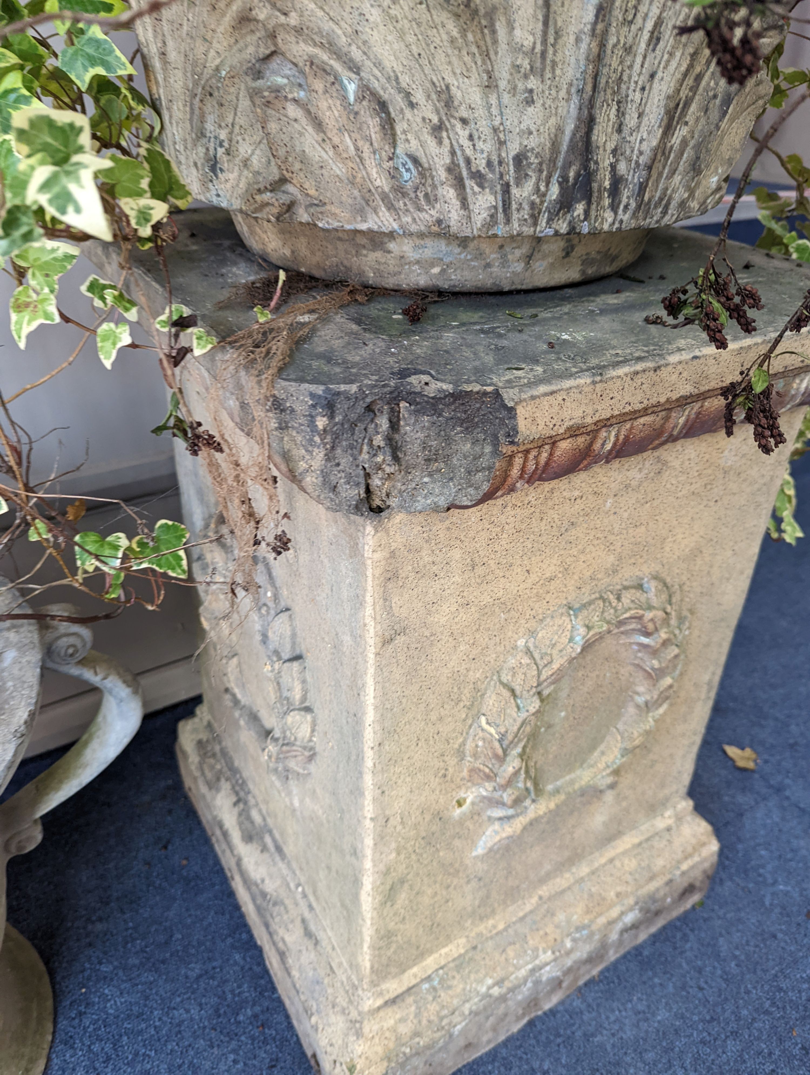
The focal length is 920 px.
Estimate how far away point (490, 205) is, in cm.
53.5
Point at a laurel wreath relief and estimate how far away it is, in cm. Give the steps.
Position in the image: (534, 684)
Opposite edges: (473, 854), (667, 587)
Apparent size = sqrt((667 - 473)^2 + (854 - 587)^2) = 330 px
Physical size ≈ 27.3 cm
Depth = focal length * physical size / apparent size = 920 * 27.3 / 330 = 76.1 cm
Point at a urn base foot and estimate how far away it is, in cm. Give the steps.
Position in the image: (442, 257)
Opposite edges: (242, 238), (633, 260)
Apparent size = sqrt((633 - 242)^2 + (260 - 238)^2) = 392 px
Physical size ≈ 26.4 cm
Depth = focal length * physical size / apparent size = 920 * 26.4 / 392 = 62.0 cm
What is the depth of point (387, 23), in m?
0.483
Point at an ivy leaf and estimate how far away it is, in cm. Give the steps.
Position in the image: (72, 195)
Opposite edges: (42, 165), (112, 237)
Apparent size = sqrt((112 - 42)^2 + (237 - 165)^2) = 100 px
Physical size ≈ 4.6 cm
Depth = focal length * physical size / apparent size = 920 * 4.6 / 100 = 42.3 cm
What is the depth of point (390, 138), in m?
0.514
